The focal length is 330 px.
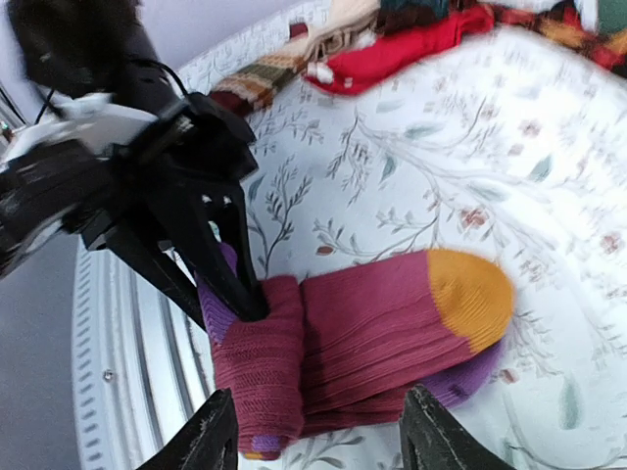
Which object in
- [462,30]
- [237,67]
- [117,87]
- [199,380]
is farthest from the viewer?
[237,67]

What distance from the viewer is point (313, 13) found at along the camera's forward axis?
1.661ft

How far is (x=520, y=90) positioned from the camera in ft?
0.74

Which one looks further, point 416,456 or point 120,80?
point 120,80

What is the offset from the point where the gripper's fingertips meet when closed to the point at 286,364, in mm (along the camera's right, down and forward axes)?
(-13, 3, 38)

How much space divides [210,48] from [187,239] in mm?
633

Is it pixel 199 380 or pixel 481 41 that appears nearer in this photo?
pixel 199 380

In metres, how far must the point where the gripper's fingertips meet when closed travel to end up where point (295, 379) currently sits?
0.04

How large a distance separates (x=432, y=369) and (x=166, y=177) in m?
0.14

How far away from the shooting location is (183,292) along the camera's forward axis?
146 mm

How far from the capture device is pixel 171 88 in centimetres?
16.1

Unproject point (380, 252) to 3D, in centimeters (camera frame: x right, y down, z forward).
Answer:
(3.7, 1.1, 18.8)

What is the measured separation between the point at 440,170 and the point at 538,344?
0.12 meters

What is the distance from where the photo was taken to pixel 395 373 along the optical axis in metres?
0.13

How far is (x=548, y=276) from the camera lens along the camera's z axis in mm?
143

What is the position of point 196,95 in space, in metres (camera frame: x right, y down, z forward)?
(-0.052, -0.060, 0.132)

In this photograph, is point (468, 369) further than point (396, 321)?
No

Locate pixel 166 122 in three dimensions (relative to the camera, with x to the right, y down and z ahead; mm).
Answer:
(-63, -47, 127)

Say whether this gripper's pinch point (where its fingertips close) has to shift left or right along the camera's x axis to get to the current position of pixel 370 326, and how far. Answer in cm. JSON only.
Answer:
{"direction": "right", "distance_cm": 2.4}

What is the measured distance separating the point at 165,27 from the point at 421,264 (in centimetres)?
66.5

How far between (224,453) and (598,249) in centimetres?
19.9

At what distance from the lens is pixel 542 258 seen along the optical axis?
0.491ft

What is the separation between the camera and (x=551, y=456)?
9.6cm

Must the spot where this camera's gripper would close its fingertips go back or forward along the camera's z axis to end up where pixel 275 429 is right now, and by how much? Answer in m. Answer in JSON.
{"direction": "forward", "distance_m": 0.020}

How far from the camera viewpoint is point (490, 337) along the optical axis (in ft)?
0.39

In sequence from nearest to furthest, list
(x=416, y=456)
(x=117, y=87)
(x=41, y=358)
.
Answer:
(x=416, y=456), (x=117, y=87), (x=41, y=358)

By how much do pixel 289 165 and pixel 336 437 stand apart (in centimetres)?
19.6
